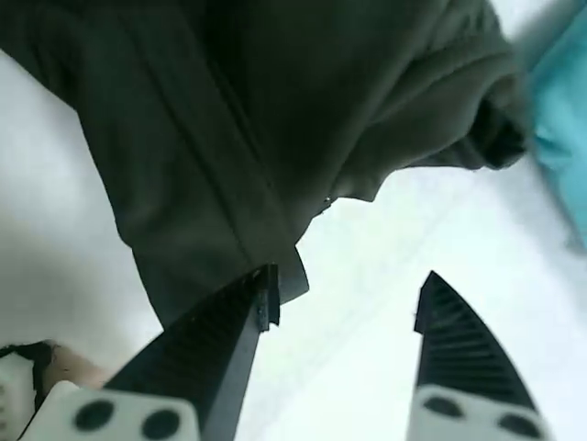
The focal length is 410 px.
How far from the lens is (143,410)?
0.07 meters

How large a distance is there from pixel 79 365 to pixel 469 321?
15.8 cm

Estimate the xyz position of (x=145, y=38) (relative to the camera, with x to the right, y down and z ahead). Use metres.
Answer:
(-0.051, -0.059, 0.135)

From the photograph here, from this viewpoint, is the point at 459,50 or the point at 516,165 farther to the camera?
the point at 516,165

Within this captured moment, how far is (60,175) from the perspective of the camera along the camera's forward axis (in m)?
0.15

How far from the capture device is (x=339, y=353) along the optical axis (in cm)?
19.2

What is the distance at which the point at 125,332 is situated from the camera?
174 millimetres

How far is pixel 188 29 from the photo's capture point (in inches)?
5.45

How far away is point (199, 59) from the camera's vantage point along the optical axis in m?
0.14

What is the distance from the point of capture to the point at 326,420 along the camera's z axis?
20.2 centimetres

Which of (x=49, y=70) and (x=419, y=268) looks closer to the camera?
(x=49, y=70)

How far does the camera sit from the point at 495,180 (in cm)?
17.9

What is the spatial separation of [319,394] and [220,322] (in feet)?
0.37

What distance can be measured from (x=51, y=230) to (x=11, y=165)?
0.03 m

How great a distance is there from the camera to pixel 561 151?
14.6 centimetres

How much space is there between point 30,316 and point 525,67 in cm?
22.2

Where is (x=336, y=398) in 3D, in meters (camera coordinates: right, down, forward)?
(0.016, 0.085, 0.199)

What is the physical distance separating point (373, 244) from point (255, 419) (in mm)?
100

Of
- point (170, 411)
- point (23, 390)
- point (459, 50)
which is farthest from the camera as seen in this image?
point (23, 390)

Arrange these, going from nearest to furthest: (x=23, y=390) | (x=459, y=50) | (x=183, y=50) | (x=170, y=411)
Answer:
(x=170, y=411), (x=459, y=50), (x=183, y=50), (x=23, y=390)

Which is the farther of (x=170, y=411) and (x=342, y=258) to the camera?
(x=342, y=258)

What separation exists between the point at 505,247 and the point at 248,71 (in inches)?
5.38

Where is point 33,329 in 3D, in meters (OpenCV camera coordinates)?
(-0.109, 0.044, 0.168)
